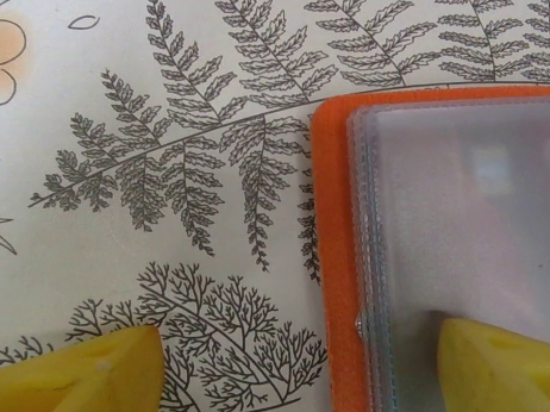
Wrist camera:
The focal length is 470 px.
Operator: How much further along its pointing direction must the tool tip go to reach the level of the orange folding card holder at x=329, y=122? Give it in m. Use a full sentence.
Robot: In the gripper's forward direction, the gap from the tips to the orange folding card holder at x=329, y=122 measures 0.031 metres.
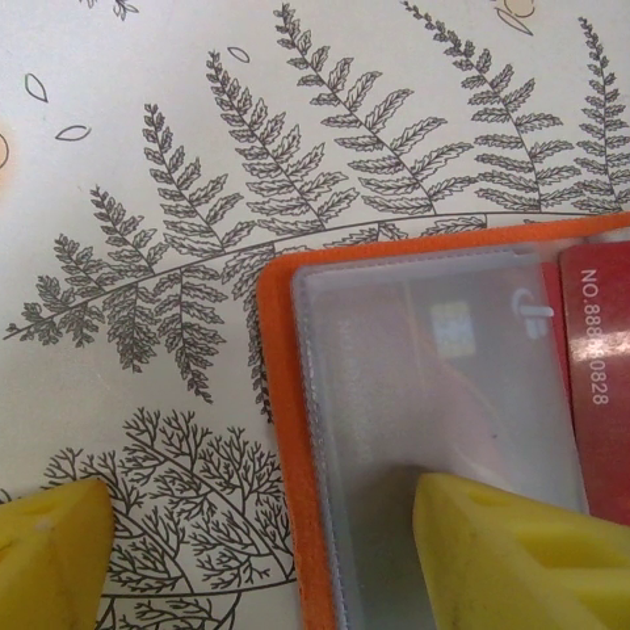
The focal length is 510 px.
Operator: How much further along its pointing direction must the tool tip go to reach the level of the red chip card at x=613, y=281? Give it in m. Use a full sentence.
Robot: In the gripper's forward direction, the gap from the tips to the red chip card at x=613, y=281 measures 0.026 metres.
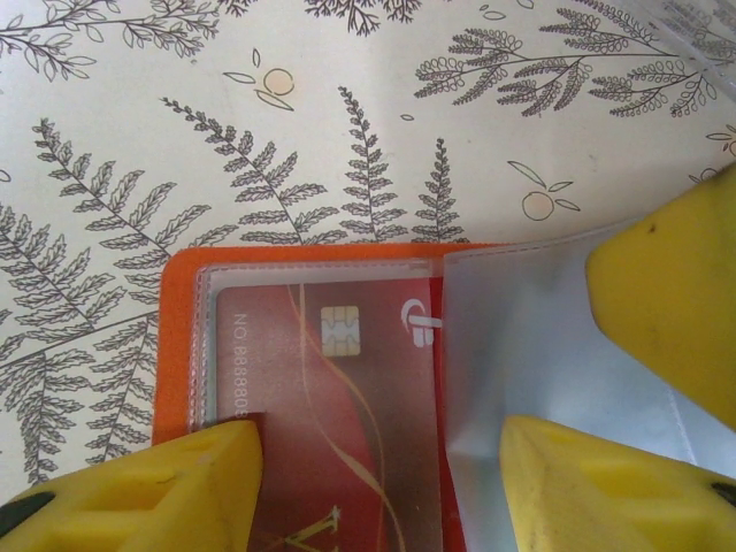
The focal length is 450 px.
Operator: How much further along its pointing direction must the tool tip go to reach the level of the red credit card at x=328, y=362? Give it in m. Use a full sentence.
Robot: In the gripper's forward direction, the gap from the tips to the red credit card at x=328, y=362 measures 0.011 metres.
